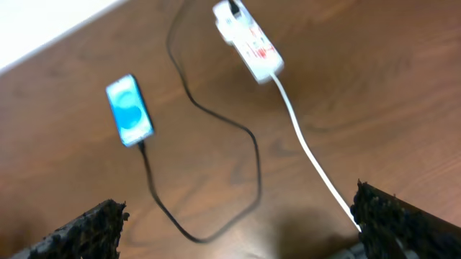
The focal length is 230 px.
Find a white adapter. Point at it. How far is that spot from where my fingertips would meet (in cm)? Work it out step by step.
Where the fingertips would meet: at (227, 214), depth ≈ 9.5 cm
White adapter: at (242, 33), depth ≈ 48.5 cm
Ahead = object depth - fingertip depth = 48.5 - 9.5 = 39.0 cm
Right of the fingertips ≈ 3.0 cm
Down from the fingertips ≈ -23.2 cm
Straight-line distance = sqrt(ahead^2 + right^2 + down^2) = sqrt(39.0^2 + 3.0^2 + (-23.2)^2) = 45.5 cm
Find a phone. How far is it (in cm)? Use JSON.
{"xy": [130, 112], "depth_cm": 51.3}
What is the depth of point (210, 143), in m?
0.465
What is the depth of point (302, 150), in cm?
42.3
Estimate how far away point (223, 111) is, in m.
0.479
